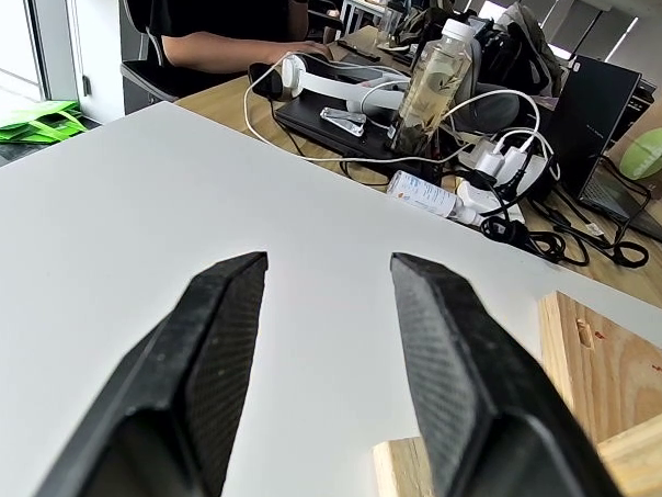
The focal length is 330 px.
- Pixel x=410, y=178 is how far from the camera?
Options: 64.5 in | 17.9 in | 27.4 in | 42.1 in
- 17.9 in
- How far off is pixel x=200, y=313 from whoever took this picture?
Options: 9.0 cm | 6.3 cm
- 6.3 cm
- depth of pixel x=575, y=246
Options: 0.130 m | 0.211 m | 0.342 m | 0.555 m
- 0.555 m
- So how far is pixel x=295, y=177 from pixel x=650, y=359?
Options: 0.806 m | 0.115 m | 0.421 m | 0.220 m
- 0.421 m
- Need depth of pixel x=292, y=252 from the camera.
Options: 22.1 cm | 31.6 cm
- 31.6 cm
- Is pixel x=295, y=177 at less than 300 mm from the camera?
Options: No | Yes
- No
